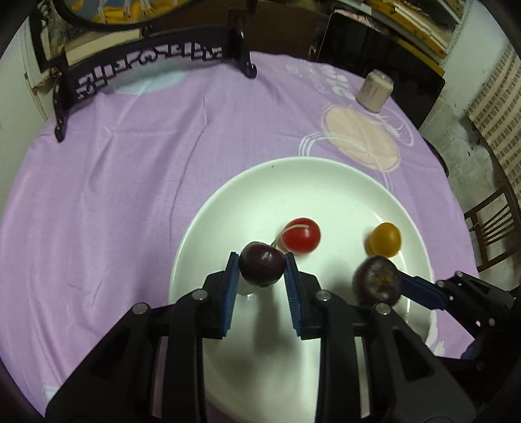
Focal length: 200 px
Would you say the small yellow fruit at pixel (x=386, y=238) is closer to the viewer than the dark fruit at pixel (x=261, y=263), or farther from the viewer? Farther.
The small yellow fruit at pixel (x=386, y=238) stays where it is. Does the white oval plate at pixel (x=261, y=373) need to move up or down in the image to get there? Up.
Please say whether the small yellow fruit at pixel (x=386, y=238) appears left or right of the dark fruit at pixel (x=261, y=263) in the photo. Right.
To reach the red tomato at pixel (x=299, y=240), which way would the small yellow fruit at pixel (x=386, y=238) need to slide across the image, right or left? Left.
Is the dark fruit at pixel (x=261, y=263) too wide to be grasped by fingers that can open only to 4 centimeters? No.
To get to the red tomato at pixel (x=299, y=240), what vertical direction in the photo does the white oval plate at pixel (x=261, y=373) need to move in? Up.
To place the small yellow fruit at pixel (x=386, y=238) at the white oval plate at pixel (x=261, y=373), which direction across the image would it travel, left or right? Left.
